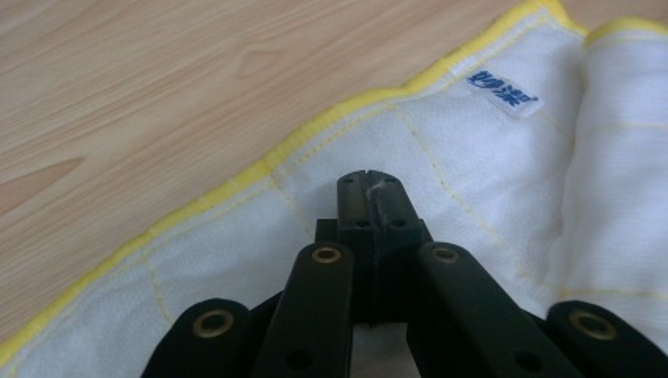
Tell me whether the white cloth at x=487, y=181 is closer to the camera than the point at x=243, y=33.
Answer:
yes
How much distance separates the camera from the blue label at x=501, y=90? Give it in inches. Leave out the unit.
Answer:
5.1
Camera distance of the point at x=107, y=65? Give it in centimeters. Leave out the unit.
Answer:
13.9
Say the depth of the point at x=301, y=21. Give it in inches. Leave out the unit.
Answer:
5.7
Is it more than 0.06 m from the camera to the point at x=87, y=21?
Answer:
yes
